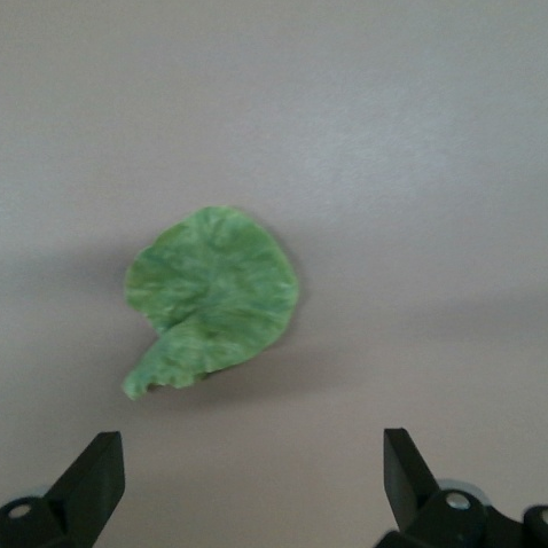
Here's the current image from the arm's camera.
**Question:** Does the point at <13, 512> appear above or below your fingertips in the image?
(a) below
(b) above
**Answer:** a

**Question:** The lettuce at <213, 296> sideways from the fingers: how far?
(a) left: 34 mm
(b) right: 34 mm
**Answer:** a

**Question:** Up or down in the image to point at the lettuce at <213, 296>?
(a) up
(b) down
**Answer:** a

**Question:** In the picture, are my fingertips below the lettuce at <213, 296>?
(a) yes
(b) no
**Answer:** a

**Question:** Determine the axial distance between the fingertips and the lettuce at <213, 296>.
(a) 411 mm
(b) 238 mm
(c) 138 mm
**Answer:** c

